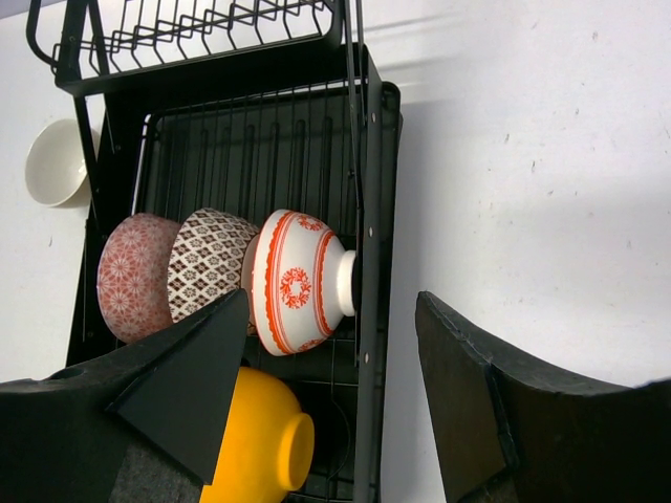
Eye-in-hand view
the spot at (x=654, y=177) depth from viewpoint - 34 centimeters
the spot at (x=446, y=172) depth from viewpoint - 40 centimeters
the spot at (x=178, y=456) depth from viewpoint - 9 centimeters
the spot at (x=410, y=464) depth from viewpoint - 37 centimeters
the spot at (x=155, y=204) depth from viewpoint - 47 centimeters
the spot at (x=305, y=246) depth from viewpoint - 29 centimeters
